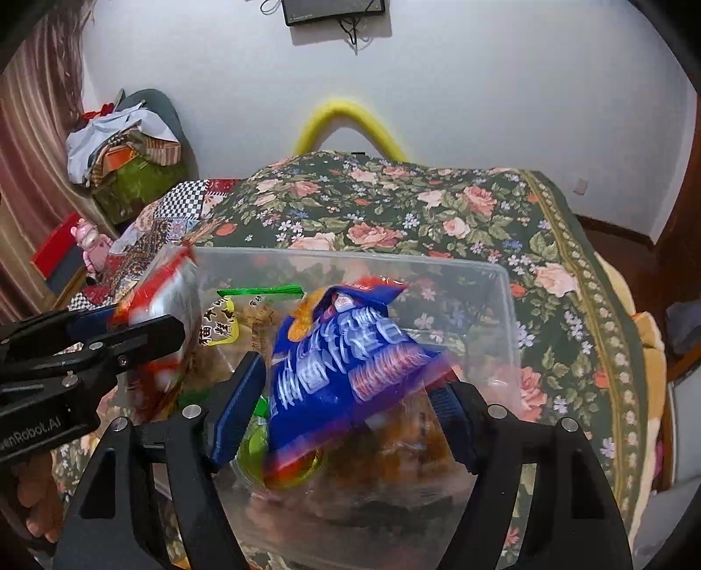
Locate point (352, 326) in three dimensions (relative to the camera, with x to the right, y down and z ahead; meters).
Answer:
(0.004, 0.013, 0.101)

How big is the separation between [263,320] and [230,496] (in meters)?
0.126

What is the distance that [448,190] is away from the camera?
342mm

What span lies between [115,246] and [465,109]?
1.460 metres

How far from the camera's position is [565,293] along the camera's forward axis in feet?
0.642

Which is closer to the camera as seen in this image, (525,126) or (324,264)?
(324,264)

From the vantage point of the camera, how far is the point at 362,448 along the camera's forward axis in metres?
0.127

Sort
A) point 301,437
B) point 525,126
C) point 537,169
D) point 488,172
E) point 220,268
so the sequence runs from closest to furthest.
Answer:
point 301,437, point 220,268, point 488,172, point 525,126, point 537,169

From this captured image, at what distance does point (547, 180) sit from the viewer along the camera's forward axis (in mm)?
323

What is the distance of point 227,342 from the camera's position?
15.1cm

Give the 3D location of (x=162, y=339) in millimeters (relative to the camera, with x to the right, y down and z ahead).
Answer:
(-84, 22, 105)

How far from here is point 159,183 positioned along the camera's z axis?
1.100 metres

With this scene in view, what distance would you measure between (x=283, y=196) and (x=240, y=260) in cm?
20.7

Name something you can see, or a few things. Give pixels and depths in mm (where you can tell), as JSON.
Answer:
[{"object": "wall-mounted screen", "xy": [334, 11]}, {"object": "chair", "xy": [165, 108], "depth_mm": 940}, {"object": "pink toy", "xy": [91, 245]}, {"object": "striped curtain", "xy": [31, 131]}, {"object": "clear plastic storage bin", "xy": [503, 280]}, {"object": "bed", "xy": [438, 228], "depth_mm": 313}]

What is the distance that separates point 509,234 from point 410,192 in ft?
0.606

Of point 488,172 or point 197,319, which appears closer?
point 197,319

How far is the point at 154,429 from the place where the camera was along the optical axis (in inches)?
2.41

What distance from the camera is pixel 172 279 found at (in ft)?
0.431
